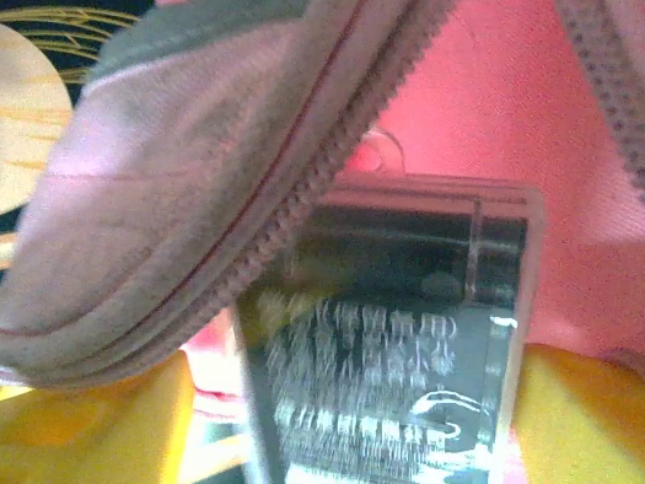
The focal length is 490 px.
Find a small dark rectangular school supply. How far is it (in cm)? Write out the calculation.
Position in the image: (387, 349)
Endpoints: (241, 329), (526, 329)
Apparent size = 526 - 241 = 285 px
Actual size ≈ 4.5 cm
Distance = focal length · actual size / apparent size = 490 · 4.5 / 285 = 7.7 cm
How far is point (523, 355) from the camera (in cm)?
8.4
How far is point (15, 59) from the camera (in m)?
0.63
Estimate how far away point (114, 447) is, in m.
0.07
